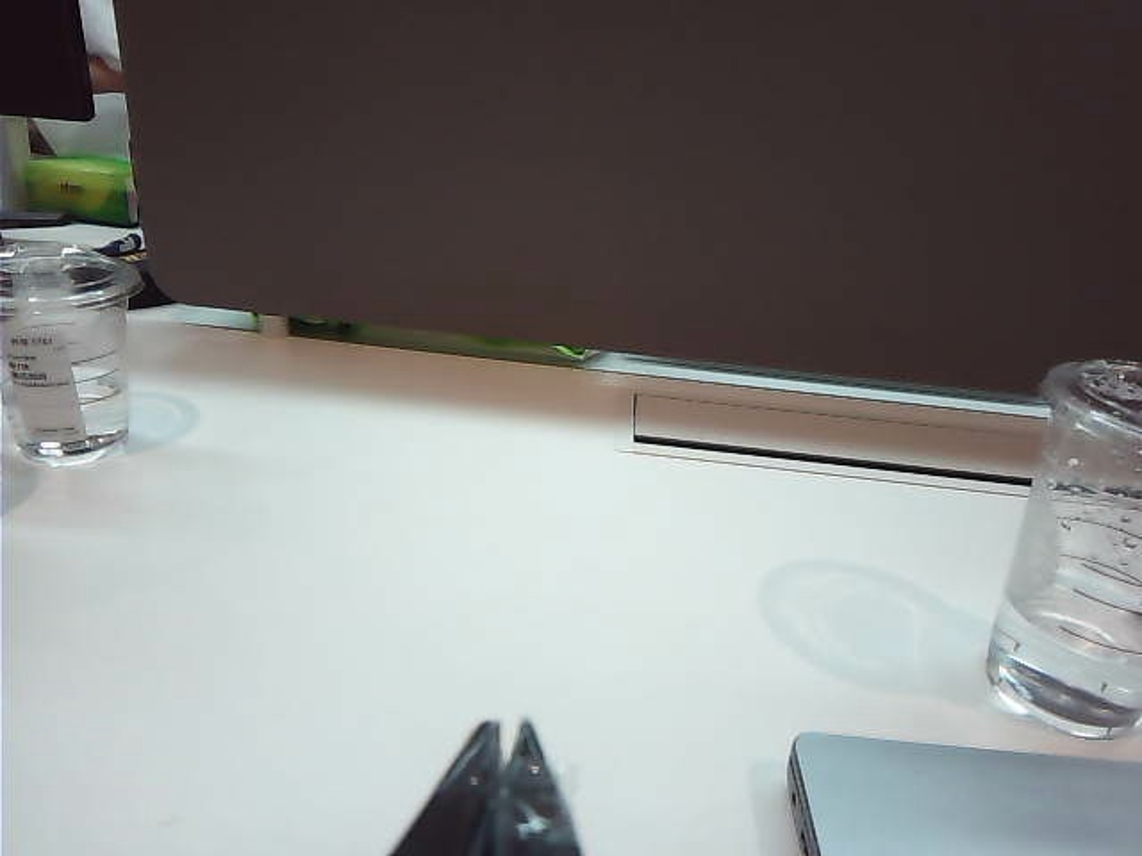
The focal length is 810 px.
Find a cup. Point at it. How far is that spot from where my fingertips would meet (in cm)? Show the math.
Where the fingertips would meet: pixel (506, 754), depth ≈ 9.5 cm
Cup: pixel (65, 293), depth ≈ 43.6 cm
Forward = object depth - fingertip depth = 43.6 - 9.5 = 34.1 cm
Right of the fingertips ≈ -27.0 cm
Down from the fingertips ≈ -11.1 cm
Distance = sqrt(forward^2 + right^2 + down^2) = sqrt(34.1^2 + (-27.0)^2 + (-11.1)^2) = 44.9 cm
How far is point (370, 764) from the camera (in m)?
0.302
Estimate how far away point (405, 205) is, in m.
0.647
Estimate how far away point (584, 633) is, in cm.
38.1
